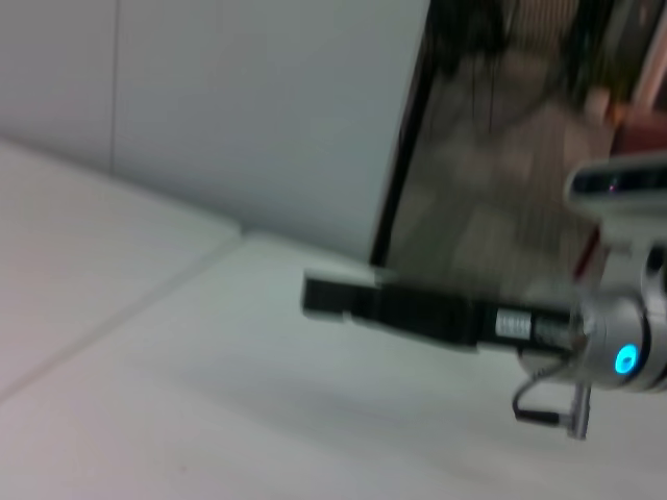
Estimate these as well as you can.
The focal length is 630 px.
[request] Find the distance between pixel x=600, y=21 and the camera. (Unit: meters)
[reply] approximately 2.350 meters
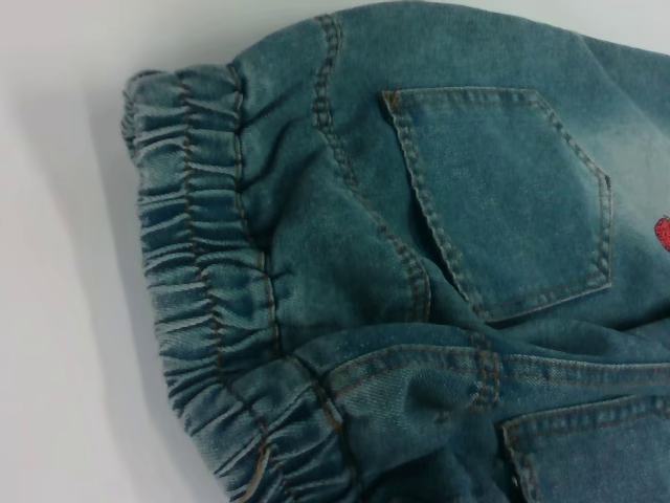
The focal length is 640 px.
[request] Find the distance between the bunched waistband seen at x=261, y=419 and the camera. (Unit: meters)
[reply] approximately 0.211 meters
